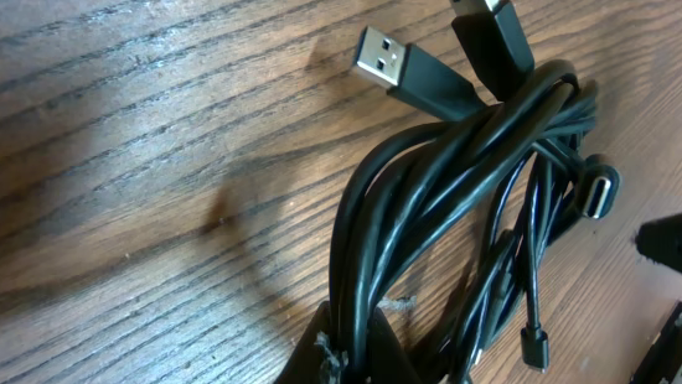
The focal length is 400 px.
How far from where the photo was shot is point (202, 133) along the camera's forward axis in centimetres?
10.6

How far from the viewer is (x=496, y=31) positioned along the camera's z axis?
0.346ft

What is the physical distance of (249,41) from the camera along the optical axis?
0.354 feet

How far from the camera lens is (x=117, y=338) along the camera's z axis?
10.4 cm

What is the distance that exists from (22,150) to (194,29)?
0.05 meters

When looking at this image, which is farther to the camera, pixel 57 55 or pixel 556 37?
pixel 556 37

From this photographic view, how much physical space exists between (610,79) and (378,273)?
0.24m

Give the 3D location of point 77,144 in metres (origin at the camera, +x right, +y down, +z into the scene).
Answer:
(-0.058, -0.011, 0.091)

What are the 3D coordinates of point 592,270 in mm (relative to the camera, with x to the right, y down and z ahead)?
(180, 56, 280)

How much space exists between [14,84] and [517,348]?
0.26 metres

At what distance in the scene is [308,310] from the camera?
0.14m

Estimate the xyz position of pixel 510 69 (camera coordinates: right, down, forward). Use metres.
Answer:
(0.049, -0.035, 0.112)

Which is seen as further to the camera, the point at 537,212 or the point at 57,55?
the point at 537,212

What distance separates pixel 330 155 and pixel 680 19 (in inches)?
13.02

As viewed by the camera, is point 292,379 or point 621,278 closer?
point 292,379

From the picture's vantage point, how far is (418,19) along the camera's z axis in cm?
14.0

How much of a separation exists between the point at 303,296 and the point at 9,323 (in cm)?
7.5

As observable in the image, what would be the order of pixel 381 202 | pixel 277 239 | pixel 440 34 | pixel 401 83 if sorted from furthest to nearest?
pixel 440 34
pixel 277 239
pixel 401 83
pixel 381 202

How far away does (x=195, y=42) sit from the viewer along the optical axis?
3.94 inches

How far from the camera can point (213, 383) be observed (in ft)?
0.40

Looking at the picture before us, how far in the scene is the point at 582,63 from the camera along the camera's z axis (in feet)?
0.70

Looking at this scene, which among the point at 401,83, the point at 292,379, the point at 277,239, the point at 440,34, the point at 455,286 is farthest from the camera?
the point at 455,286

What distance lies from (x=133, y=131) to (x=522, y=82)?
105 mm
